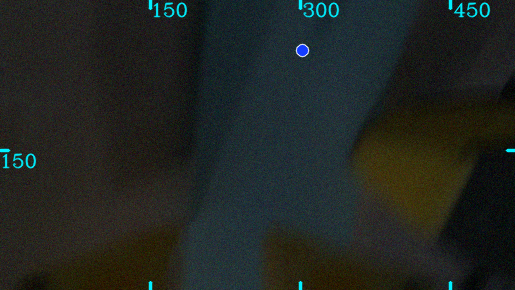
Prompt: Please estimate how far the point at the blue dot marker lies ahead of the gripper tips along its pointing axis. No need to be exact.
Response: 38 millimeters

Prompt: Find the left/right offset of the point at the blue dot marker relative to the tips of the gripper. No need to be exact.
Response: Right: 23 millimeters

